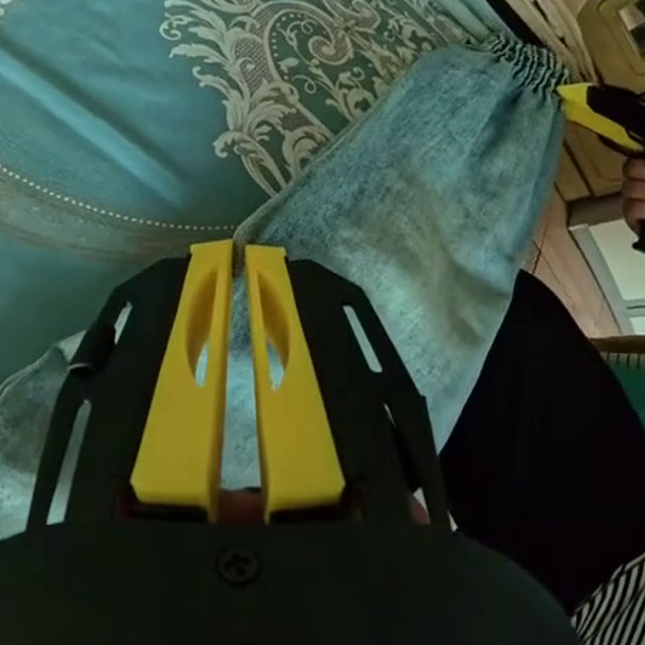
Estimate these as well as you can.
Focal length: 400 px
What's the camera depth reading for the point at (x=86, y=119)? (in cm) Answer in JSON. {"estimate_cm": 25.1}
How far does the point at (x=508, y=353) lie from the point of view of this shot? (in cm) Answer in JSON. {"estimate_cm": 46.9}
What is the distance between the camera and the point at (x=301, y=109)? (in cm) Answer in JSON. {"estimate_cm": 34.5}
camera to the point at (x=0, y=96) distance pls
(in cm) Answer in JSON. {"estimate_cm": 21.4}
